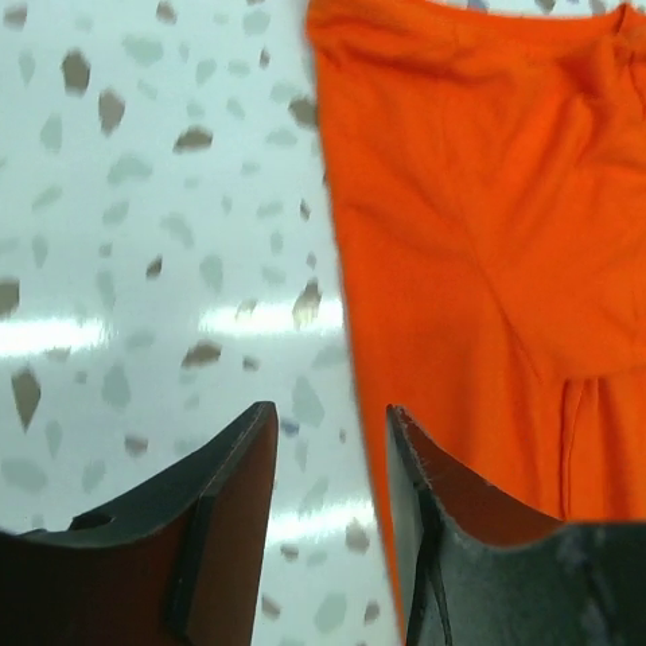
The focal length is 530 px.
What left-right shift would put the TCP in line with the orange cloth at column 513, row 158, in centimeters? 9.9 centimeters right, approximately.
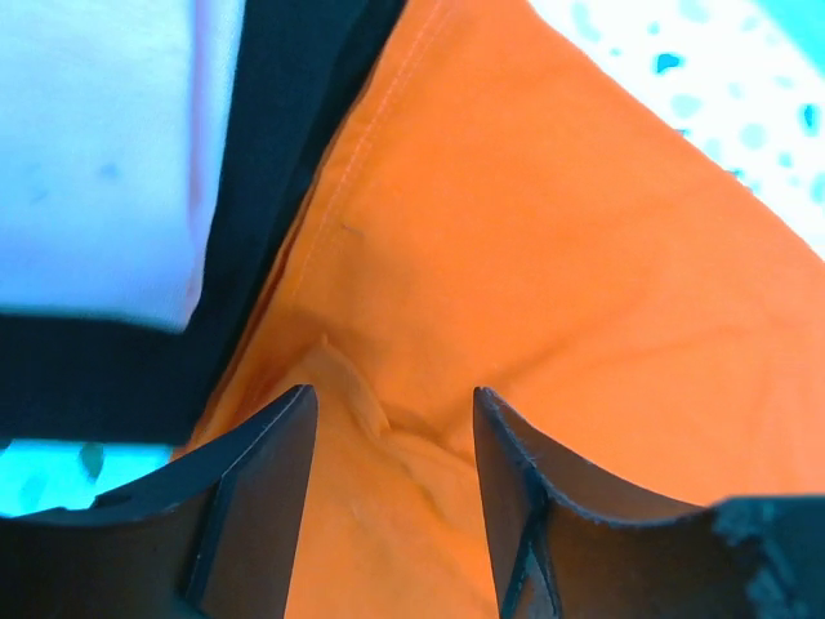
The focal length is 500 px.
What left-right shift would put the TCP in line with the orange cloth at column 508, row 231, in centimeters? 4.7 centimeters right, approximately.
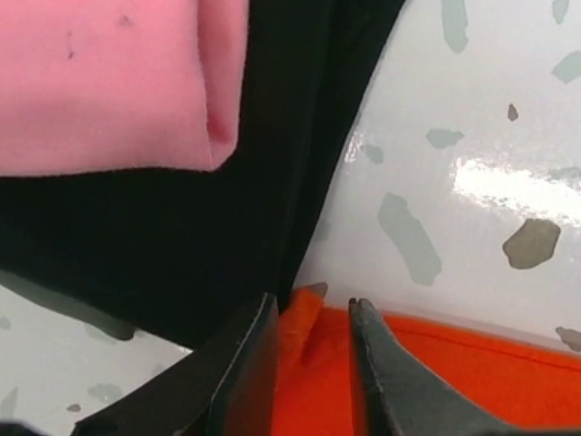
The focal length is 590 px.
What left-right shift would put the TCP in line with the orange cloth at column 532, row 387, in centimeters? 6.8 centimeters right, approximately.
